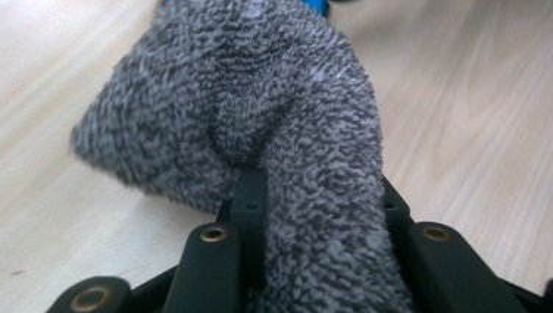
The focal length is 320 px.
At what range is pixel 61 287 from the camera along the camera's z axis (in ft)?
0.342

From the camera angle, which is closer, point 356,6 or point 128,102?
point 128,102

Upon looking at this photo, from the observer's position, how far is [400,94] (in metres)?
0.152

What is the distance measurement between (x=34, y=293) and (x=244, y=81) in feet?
0.320

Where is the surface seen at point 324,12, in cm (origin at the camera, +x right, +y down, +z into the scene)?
(2.0, -6.0, 13.5)

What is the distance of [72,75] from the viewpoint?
13.2 cm

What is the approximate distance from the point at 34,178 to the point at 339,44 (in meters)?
0.115

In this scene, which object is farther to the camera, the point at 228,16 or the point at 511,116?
the point at 511,116

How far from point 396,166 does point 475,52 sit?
0.087 metres

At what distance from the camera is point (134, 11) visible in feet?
0.486

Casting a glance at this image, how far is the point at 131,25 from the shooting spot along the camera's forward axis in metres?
0.145

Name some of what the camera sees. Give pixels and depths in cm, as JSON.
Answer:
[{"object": "grey cloth", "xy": [259, 112], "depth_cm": 8.1}]

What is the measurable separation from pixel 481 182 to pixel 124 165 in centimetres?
14.4

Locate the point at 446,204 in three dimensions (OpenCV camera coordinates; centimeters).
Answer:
(7.2, 2.1, 13.5)

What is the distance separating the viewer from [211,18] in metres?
0.079

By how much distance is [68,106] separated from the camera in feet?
0.417

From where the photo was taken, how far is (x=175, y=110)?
78mm

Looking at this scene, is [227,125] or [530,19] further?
[530,19]
